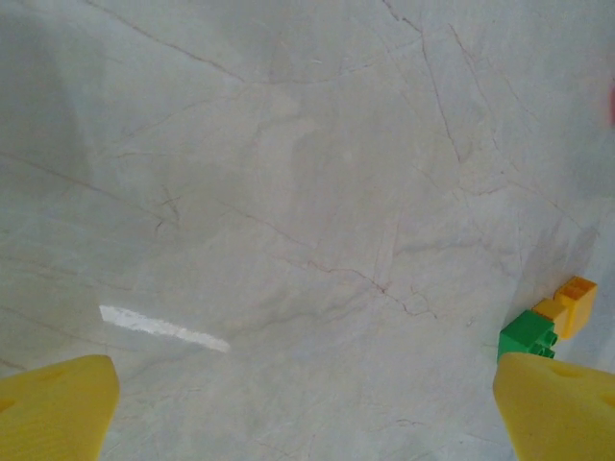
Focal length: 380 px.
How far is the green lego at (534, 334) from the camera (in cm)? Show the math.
Real size ≈ 3.8 cm
Edges: (498, 336), (554, 333)
Size in pixels = sqrt((554 - 498)^2 + (336 - 333)^2) = 56 px
Distance = focal length * real size / size in pixels = 380 * 3.8 / 56 = 25.8 cm
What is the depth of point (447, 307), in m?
0.202
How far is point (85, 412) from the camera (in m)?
0.081
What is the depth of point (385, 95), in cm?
13.3
